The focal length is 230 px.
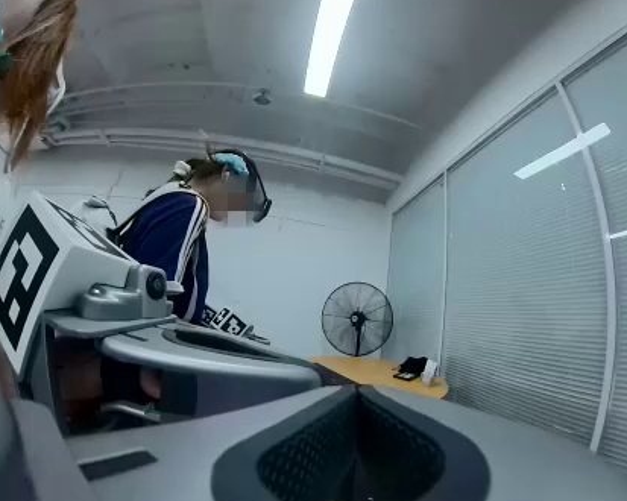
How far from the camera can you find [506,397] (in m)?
0.731

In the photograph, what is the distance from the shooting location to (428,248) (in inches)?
69.89

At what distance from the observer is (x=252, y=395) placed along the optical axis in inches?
3.86

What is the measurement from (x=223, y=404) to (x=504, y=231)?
142.6 cm

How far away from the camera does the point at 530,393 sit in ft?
1.996

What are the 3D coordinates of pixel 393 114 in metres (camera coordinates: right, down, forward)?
(0.882, -1.639, 2.421)

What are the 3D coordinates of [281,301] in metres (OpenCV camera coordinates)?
(-0.362, 0.557, 2.528)

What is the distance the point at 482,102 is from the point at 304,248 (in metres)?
2.236

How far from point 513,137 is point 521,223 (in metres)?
0.569

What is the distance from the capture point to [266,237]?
2726mm

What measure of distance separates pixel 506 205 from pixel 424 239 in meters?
0.899

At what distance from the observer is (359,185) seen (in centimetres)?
301.9

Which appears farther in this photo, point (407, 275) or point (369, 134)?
point (369, 134)

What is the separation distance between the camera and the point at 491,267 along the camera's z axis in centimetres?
105.2

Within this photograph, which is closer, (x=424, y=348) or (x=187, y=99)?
(x=424, y=348)

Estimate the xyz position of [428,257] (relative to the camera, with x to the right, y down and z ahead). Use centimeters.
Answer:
(95.7, 4.4, 174.7)

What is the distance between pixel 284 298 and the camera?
2536mm

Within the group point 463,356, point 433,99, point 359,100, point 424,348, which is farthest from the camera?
point 359,100

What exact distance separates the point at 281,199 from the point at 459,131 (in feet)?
6.824

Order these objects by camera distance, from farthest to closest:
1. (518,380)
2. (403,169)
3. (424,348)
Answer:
(403,169)
(424,348)
(518,380)

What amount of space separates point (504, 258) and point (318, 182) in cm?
242.9

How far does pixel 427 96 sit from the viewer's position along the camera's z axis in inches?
81.15

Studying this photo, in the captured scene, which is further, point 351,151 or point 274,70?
point 351,151
